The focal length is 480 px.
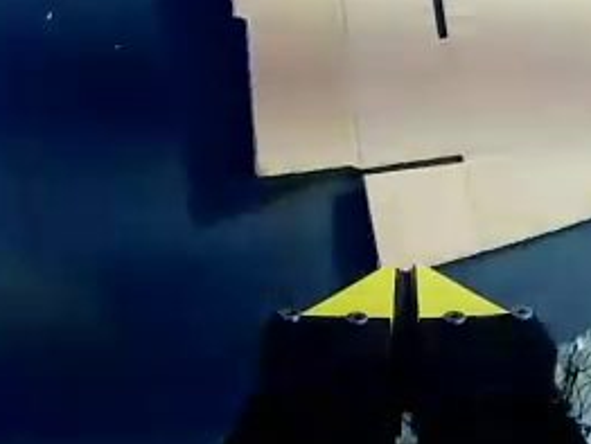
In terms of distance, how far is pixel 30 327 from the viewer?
146 millimetres

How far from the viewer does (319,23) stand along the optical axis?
0.486 feet

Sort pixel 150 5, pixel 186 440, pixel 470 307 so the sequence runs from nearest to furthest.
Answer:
pixel 470 307 → pixel 150 5 → pixel 186 440

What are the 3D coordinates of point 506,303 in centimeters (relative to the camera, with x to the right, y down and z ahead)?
(8.6, 3.8, 18.7)

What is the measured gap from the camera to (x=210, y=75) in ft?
0.492

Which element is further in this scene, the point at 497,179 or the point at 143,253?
the point at 497,179

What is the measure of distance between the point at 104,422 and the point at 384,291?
4.87 inches

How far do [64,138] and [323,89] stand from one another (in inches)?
3.48

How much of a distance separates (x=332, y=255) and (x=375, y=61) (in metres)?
0.070

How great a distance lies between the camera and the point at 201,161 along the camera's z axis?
0.152m

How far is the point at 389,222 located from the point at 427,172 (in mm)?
24

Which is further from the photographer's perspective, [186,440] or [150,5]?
[186,440]

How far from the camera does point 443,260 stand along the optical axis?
6.66 inches

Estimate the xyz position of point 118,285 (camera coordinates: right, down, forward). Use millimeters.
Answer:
(-59, 23, 151)

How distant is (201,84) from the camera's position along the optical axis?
0.490 ft

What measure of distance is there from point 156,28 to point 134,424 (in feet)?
0.452

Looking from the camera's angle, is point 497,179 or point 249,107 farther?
point 497,179

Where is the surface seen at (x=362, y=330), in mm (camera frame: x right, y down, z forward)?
(11, 20, 84)

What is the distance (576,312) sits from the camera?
200 mm

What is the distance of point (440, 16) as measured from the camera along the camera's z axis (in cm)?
16.4

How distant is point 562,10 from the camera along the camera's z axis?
17.8 centimetres

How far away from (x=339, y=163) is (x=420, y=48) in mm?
55

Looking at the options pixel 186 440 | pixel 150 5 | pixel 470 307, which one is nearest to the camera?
pixel 470 307
